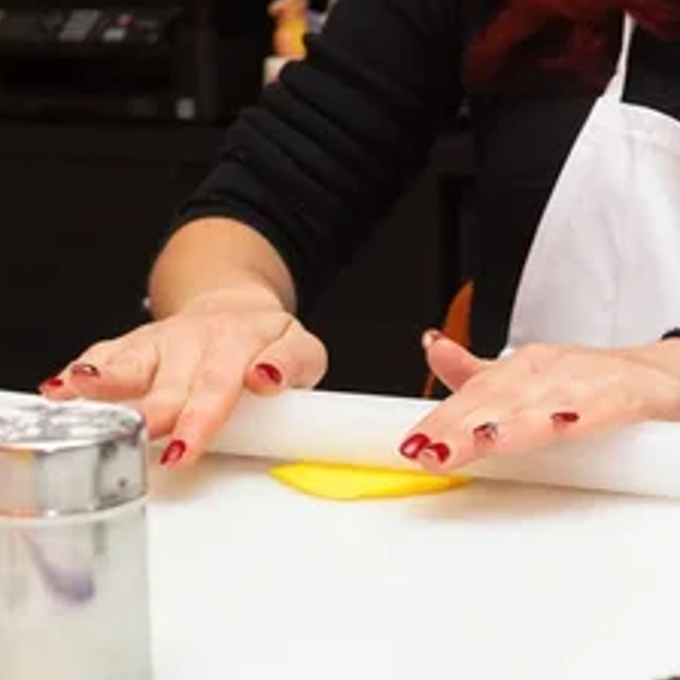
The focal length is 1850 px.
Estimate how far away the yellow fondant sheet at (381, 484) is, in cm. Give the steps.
Edge pixels: (271, 473), (463, 485)
Actual span ≈ 9.6 cm
Apparent span = √((463 - 271)² + (485 - 473)²) = 192 px
Distance from the camera = focal length × actual span / apparent span = 1850 × 9.6 / 192 = 92.5 cm
